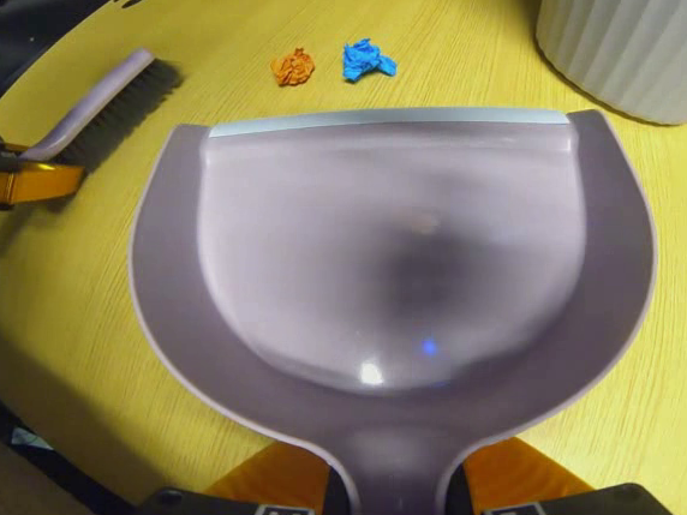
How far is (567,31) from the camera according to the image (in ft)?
0.682

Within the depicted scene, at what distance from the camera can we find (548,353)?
0.432 feet

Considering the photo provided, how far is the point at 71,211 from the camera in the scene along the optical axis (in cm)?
27.4

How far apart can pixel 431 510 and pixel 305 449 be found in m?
0.048

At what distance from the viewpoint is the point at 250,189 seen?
18.8cm

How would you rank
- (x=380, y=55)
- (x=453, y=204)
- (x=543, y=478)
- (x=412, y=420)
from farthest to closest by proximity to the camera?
(x=380, y=55) → (x=453, y=204) → (x=412, y=420) → (x=543, y=478)

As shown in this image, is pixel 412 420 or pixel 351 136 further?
pixel 351 136

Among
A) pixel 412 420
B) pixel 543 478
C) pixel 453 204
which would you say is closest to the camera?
pixel 543 478

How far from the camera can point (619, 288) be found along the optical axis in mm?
122

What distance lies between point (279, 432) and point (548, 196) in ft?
0.532

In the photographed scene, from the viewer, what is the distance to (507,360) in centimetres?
14.5

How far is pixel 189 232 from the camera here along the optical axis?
0.586 feet

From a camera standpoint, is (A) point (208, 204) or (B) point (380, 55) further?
(B) point (380, 55)

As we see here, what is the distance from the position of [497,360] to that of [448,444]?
5.6cm

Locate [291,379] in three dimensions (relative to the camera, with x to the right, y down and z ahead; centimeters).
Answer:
(-2.3, 5.9, 15.5)

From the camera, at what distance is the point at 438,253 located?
16.9 centimetres

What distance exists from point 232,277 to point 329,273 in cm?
4.8

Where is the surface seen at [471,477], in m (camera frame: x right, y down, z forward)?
(0.034, 0.072, 0.088)

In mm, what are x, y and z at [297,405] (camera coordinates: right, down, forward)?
(-19, 64, 136)

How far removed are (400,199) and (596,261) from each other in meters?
0.096

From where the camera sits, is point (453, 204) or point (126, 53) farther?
point (126, 53)

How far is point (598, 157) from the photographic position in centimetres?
14.8

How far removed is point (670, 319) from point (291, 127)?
0.831ft
